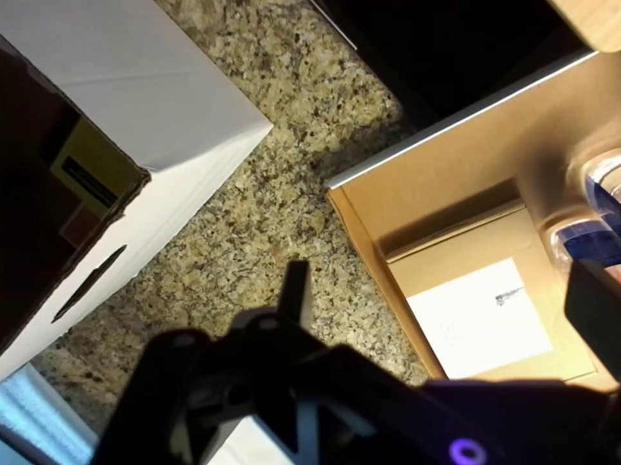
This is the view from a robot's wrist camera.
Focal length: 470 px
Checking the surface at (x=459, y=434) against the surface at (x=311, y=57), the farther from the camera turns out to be the surface at (x=311, y=57).
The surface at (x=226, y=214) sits fifty-nine centimetres from the camera.
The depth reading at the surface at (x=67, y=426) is fifty-nine centimetres.
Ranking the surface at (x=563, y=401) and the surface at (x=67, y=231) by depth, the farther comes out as the surface at (x=67, y=231).
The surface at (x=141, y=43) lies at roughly forty-two centimetres from the camera.
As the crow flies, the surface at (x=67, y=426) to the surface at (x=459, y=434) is sixty-four centimetres.
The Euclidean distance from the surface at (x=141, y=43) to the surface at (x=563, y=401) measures forty-three centimetres.
